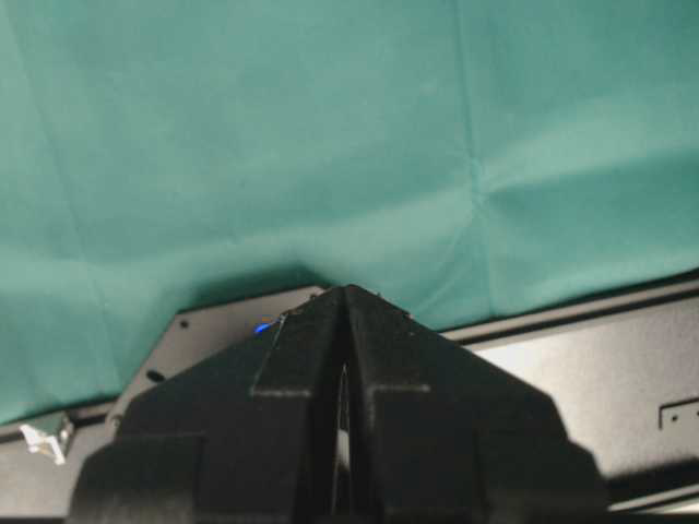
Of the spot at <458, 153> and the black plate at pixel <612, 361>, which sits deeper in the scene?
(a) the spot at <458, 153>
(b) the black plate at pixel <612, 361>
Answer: b
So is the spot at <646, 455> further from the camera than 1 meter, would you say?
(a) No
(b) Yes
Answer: a
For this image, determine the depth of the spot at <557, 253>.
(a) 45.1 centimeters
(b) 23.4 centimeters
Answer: a
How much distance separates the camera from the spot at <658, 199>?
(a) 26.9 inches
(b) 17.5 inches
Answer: b
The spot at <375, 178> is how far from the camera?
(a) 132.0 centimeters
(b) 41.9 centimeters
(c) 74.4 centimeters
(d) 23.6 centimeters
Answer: b
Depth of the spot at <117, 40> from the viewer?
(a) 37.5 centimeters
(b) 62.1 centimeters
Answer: a
